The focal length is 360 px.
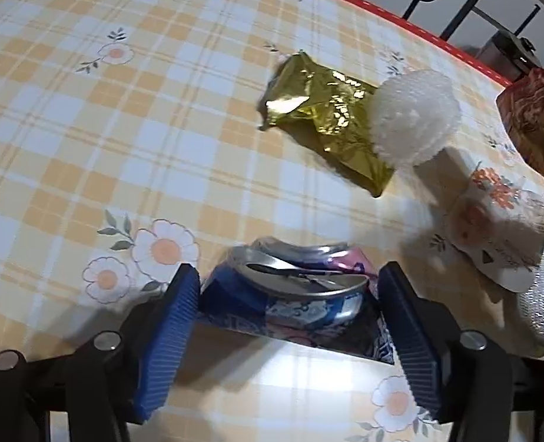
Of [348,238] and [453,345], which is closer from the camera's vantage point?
[453,345]

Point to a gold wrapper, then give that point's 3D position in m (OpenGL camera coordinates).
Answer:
(328, 119), at (0.045, 0.080, -0.278)

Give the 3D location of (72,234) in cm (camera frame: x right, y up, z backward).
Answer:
(-11.5, -1.0, -18.7)

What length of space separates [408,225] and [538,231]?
0.17m

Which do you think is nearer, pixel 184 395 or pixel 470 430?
pixel 470 430

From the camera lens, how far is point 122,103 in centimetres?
24.1

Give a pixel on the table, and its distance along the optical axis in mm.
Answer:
(13, 133), 197 mm

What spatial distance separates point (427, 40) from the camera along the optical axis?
50.4 cm

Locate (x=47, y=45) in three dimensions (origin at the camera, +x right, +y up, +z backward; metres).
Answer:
(-0.195, 0.142, -0.238)

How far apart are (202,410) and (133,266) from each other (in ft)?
0.29

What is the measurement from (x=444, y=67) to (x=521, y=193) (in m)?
0.24

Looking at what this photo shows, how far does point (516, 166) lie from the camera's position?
0.41 meters

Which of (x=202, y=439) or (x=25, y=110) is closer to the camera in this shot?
(x=202, y=439)

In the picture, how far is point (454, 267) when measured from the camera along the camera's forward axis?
0.28 meters

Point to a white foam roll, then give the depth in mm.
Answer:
[417,119], 232 mm

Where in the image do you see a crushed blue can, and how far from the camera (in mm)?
(296, 304), 103 mm

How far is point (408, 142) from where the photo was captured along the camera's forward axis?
242 mm

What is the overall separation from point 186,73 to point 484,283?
316 mm

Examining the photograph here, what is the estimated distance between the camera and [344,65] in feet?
1.20

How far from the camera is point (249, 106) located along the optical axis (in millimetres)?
283

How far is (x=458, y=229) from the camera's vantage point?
29.6cm
